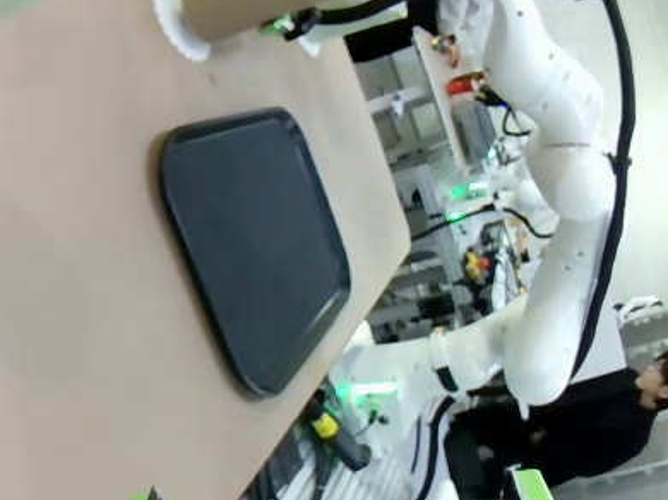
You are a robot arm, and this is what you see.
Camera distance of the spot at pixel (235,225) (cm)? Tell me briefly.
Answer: The camera is separated from the spot at pixel (235,225) by 60 cm.
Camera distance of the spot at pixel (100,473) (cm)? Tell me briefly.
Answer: The camera is separated from the spot at pixel (100,473) by 37 cm.
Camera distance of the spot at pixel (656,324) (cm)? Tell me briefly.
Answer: The camera is separated from the spot at pixel (656,324) by 495 cm.
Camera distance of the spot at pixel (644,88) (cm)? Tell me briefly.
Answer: The camera is separated from the spot at pixel (644,88) by 453 cm.
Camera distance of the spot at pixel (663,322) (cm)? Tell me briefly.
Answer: The camera is separated from the spot at pixel (663,322) by 491 cm.
